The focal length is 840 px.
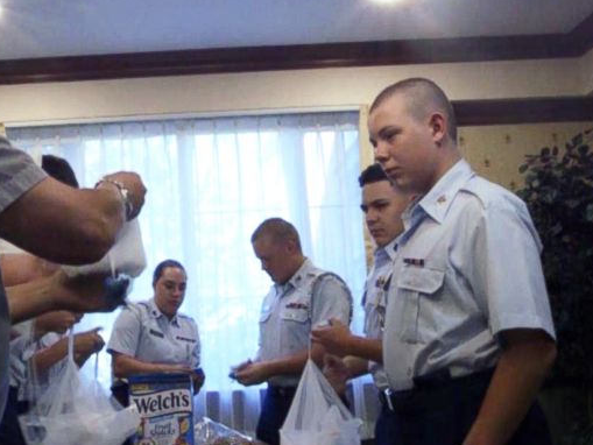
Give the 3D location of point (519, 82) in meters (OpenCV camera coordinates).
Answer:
(1.25, -0.79, 4.93)

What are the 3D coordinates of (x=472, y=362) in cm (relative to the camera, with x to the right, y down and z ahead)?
(31, 25, 152)

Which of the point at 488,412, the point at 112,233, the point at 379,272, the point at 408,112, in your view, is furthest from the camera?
the point at 379,272

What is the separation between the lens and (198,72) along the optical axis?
4.86 metres

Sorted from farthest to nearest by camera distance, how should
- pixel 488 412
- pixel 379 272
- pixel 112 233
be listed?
1. pixel 379 272
2. pixel 488 412
3. pixel 112 233

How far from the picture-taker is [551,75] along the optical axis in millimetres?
4962

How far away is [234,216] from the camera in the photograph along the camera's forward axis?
487 centimetres

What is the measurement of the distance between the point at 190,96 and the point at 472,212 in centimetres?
349

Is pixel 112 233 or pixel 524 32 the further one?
pixel 524 32

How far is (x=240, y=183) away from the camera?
16.2 ft

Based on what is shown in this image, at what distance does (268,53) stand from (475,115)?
49.2 inches

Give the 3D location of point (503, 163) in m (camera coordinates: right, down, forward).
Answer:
(1.18, -0.34, 5.00)

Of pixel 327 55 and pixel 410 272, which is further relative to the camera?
pixel 327 55

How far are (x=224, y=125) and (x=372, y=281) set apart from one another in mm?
2132

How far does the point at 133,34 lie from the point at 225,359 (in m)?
1.87

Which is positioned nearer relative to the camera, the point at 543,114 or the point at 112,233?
the point at 112,233

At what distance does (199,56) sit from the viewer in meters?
4.82

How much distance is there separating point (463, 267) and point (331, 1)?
116 inches

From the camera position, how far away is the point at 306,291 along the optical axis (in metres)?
3.45

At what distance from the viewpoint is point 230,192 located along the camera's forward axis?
16.1ft

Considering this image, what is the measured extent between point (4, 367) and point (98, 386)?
4.25 feet

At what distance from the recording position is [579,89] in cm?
498

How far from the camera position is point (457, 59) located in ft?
16.1
